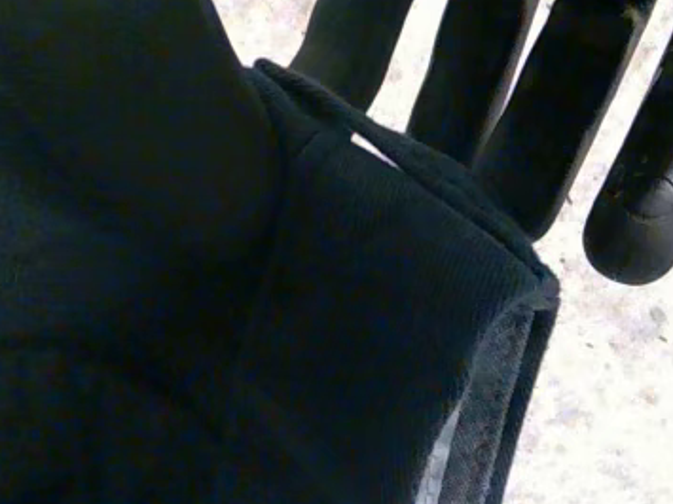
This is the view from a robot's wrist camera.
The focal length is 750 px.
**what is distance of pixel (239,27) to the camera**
Approx. 0.816 metres.

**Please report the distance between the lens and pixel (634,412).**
Approx. 0.617 metres.

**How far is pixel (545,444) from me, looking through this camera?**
Approx. 0.642 metres.

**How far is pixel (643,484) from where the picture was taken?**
Approx. 0.607 metres.

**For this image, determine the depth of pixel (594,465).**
Approx. 0.624 metres.

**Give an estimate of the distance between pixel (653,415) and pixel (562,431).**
Approx. 0.078 metres.

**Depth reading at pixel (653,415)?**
Approx. 0.611 metres.

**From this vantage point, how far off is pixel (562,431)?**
Approx. 0.638 metres.

